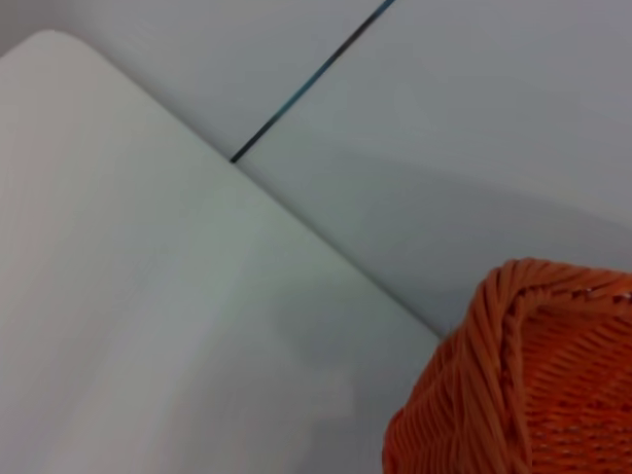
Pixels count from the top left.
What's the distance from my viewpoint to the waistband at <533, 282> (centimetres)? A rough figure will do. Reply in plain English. I can't find the waistband in this picture.
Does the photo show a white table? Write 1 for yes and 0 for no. 1
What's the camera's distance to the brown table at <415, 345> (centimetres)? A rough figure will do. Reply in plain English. I don't see the brown table anywhere in the frame.
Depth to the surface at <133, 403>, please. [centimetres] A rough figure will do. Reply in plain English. The depth is 33 cm.
